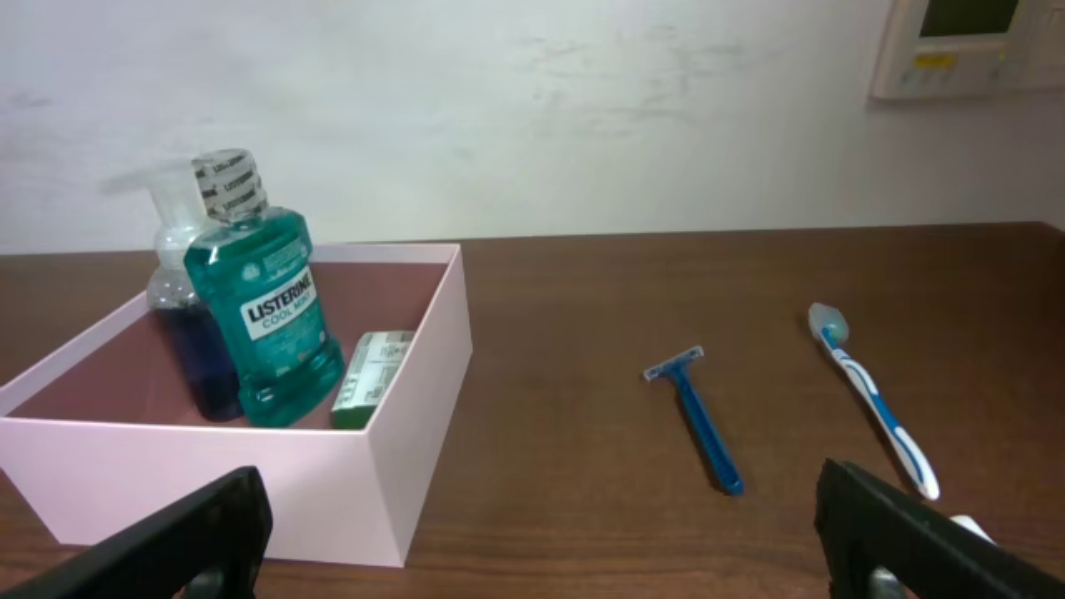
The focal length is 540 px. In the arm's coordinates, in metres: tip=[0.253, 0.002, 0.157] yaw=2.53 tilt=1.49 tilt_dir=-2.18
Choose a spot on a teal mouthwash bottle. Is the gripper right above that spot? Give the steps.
Teal mouthwash bottle: at (250, 257)
Going straight down, the gripper lands: below the image
Offset right in the image ≈ -0.161 m
Offset up in the image ≈ 0.212 m
Image right, in the arm's axes = (cos(yaw), sin(yaw)) = (cos(2.53), sin(2.53)) = (-0.819, 0.574)
Image up, in the arm's axes = (-sin(yaw), cos(yaw)) = (-0.574, -0.819)
Move = offset right * image right + offset up * image up = -0.161 * (-0.819, 0.574) + 0.212 * (-0.574, -0.819) = (0.010, -0.266) m
Goal = tip + move = (0.253, 0.002) + (0.010, -0.266) = (0.263, -0.264) m
Length of the move = sqrt(0.010^2 + (-0.266)^2) = 0.266 m
Lined up (within 0.02 m)? 0.266 >= 0.02, so no
